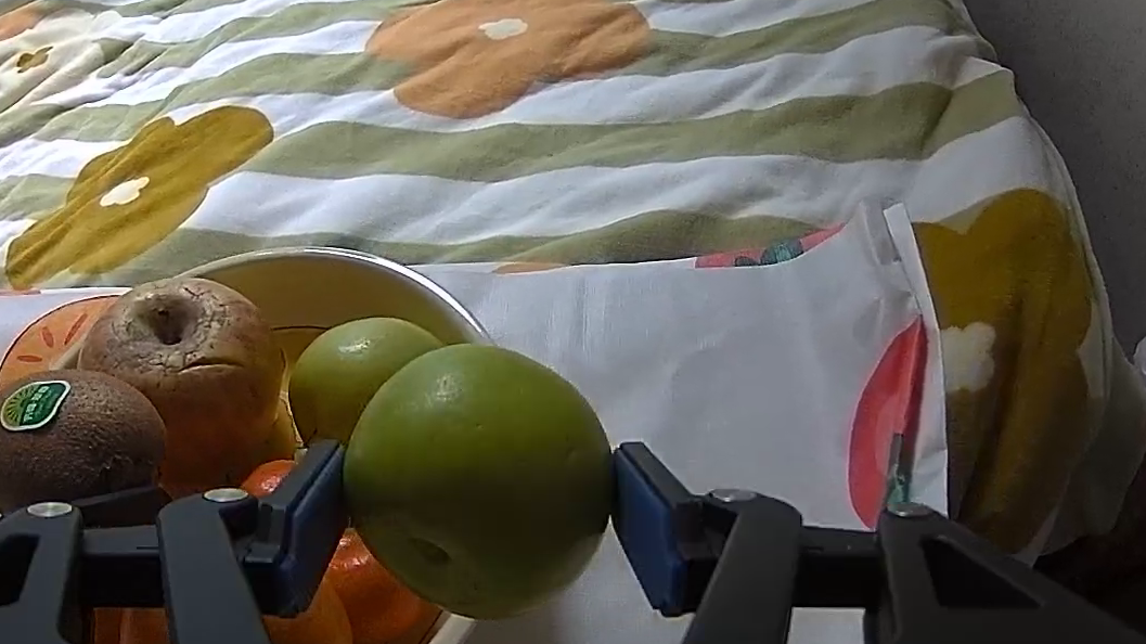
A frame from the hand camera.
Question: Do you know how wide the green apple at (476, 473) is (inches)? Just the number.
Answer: 1.7

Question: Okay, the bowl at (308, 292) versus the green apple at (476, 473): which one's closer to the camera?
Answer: green apple

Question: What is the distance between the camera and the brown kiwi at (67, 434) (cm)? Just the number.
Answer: 17.9

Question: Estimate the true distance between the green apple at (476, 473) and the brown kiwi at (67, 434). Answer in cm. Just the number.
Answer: 11.6

